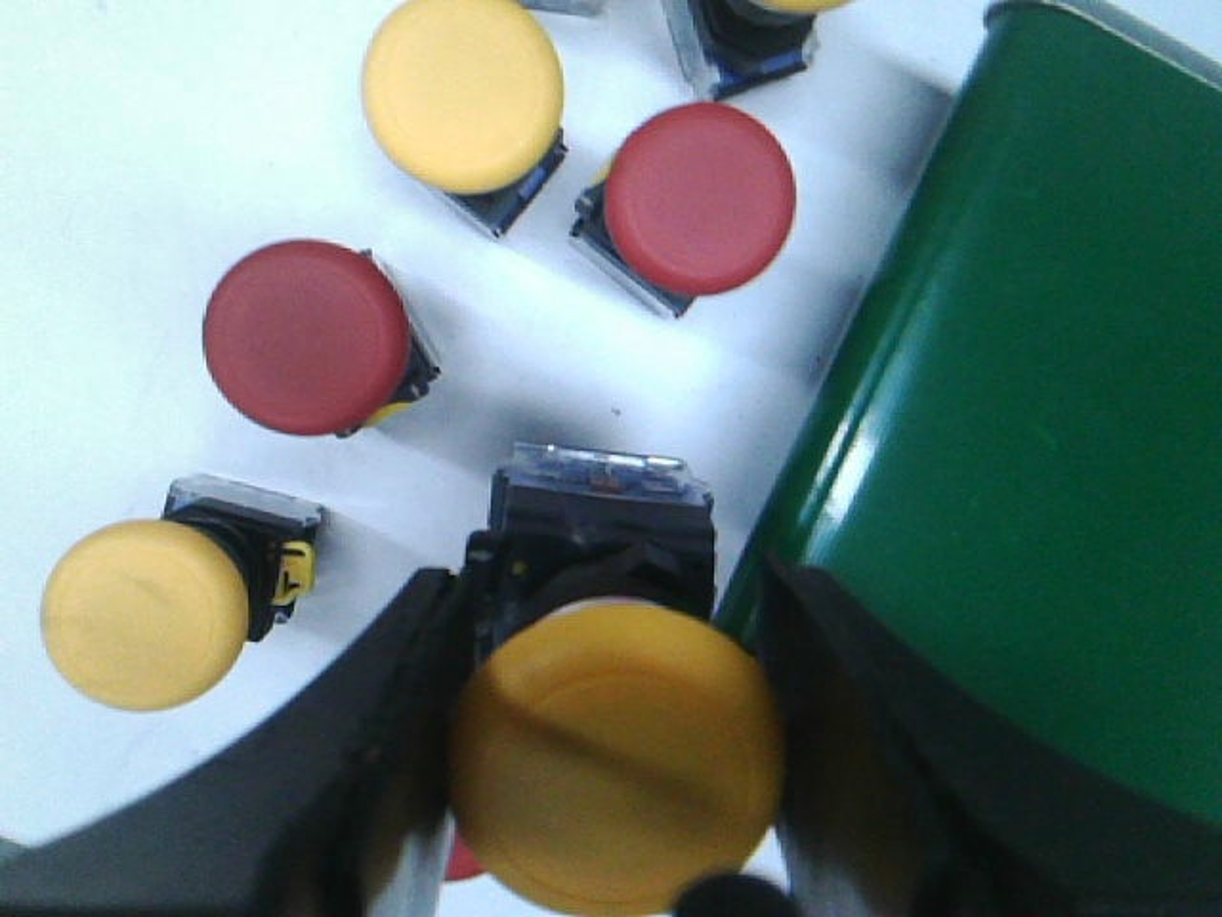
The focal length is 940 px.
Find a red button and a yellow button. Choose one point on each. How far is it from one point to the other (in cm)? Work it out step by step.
Red button: pixel (308, 339), depth ≈ 18.2 cm
Yellow button: pixel (464, 85), depth ≈ 18.0 cm
Difference in the image plane ≈ 5.7 cm
Depth difference = 18.2 - 18.0 = 0.2 cm
Distance = √(difference in the image plane² + depth difference²) = √(5.7² + 0.2²) = 5.7 cm
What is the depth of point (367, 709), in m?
0.084
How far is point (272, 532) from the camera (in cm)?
22.5
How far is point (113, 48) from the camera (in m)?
0.245
